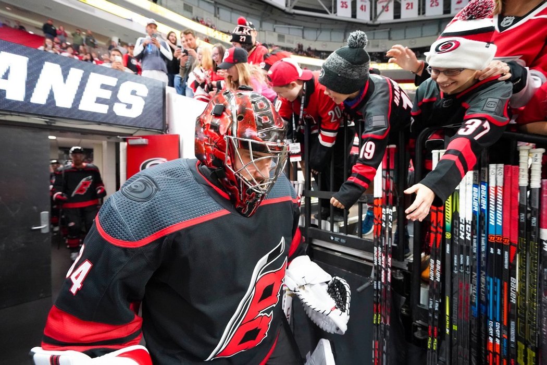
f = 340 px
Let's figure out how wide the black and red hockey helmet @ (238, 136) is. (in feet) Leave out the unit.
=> 0.8
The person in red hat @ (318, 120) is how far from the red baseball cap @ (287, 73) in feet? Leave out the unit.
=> 1.1
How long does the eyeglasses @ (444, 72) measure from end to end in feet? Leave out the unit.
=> 0.4
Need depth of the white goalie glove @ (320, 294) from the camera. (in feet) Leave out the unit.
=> 4.1
